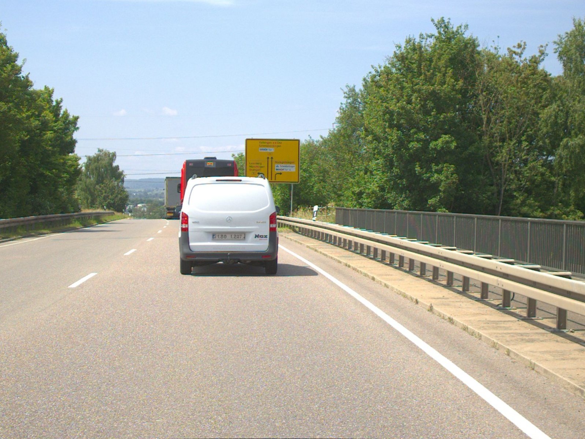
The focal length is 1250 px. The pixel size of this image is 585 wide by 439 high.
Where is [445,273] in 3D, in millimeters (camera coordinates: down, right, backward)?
(896, 2565, -21119)

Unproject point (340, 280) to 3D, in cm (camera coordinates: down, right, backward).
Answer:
(108, 85, -2235)

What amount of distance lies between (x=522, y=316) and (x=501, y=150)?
41053mm

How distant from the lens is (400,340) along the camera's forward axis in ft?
42.8

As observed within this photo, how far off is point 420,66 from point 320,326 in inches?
1534

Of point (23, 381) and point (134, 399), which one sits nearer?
point (134, 399)

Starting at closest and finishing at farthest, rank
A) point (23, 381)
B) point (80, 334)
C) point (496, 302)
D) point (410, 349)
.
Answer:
point (23, 381)
point (410, 349)
point (80, 334)
point (496, 302)

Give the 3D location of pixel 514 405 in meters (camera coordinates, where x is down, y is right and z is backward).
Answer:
(1.33, 1.60, -9.05)

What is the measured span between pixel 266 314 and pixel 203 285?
5096mm

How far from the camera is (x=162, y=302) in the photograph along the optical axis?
57.5 feet

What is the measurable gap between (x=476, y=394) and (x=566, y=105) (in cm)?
4549

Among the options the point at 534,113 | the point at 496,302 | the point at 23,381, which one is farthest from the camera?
the point at 534,113

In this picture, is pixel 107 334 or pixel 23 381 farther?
pixel 107 334

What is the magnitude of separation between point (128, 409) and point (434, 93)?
144 ft

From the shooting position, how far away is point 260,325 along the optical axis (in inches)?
572

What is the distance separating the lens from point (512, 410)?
29.0ft

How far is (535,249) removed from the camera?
2387cm

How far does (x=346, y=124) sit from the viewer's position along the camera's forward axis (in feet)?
222

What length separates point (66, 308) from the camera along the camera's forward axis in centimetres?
1669

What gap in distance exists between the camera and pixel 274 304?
1736cm

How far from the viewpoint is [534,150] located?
54.5m

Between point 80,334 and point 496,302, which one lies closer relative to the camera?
point 80,334

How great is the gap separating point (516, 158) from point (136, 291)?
118 feet
